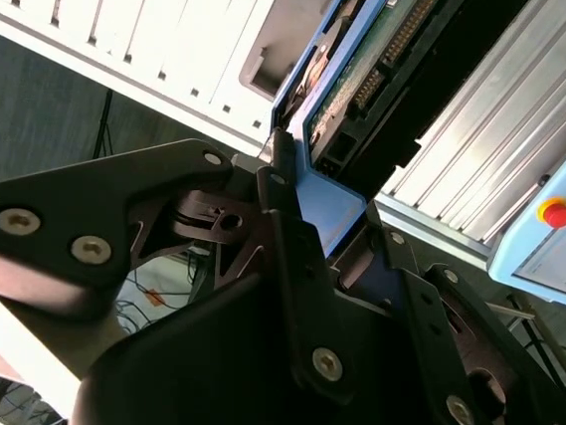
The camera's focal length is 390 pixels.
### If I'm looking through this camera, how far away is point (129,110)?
about 1.310 m

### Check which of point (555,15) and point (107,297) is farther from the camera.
point (555,15)

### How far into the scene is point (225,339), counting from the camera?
about 0.068 m

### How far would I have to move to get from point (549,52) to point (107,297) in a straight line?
about 0.511 m

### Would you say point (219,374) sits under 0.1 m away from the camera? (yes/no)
yes

